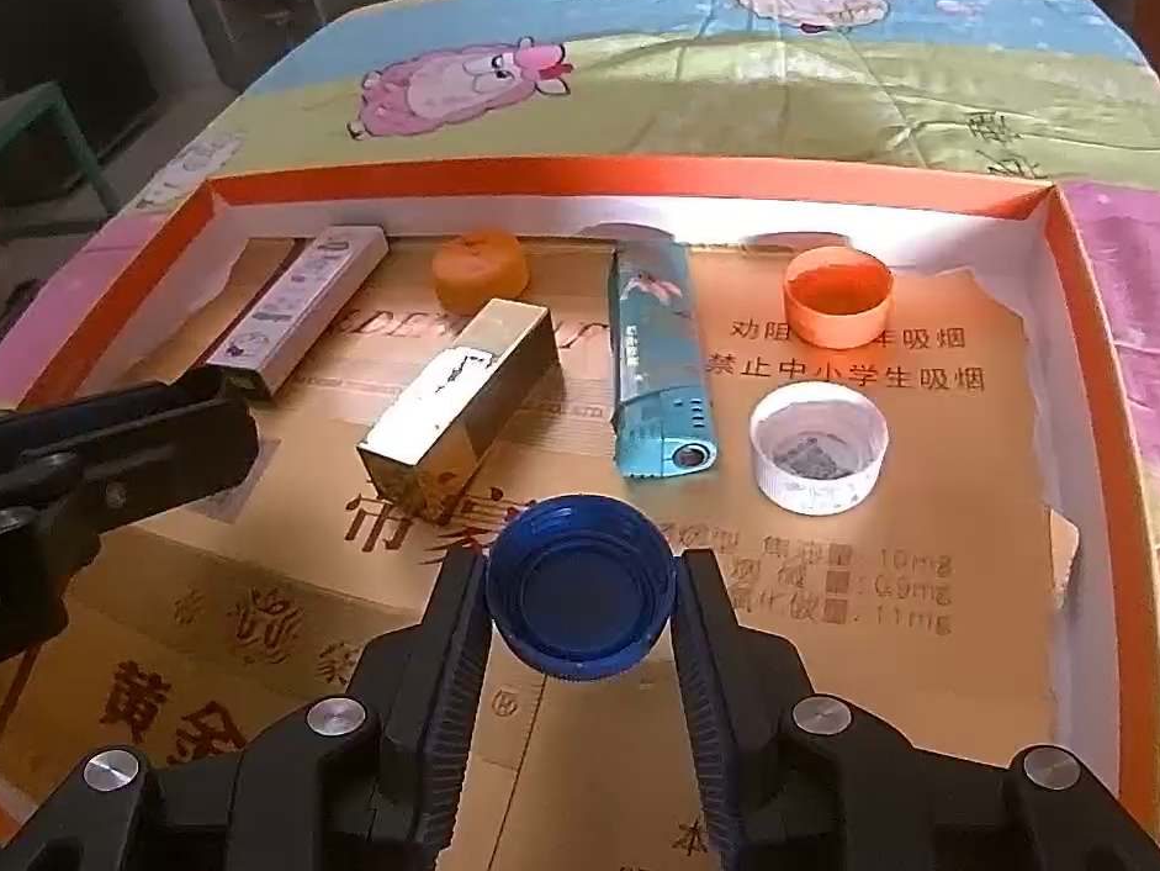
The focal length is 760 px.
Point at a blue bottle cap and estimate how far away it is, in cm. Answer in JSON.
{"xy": [583, 600], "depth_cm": 11.6}
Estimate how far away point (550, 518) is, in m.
0.120
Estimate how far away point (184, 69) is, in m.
2.344
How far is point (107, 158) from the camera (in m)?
2.167
